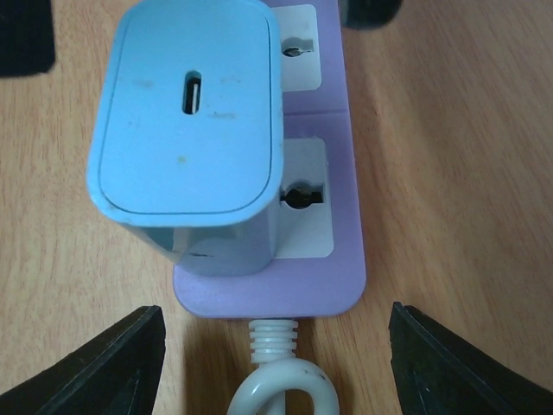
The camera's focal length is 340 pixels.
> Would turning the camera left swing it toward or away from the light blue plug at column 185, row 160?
toward
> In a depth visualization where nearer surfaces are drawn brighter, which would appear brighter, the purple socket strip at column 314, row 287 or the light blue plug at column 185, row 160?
the light blue plug
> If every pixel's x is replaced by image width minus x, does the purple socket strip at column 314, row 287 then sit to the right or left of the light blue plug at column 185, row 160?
left
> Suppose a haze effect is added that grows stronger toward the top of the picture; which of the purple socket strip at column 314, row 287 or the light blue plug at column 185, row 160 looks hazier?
the light blue plug
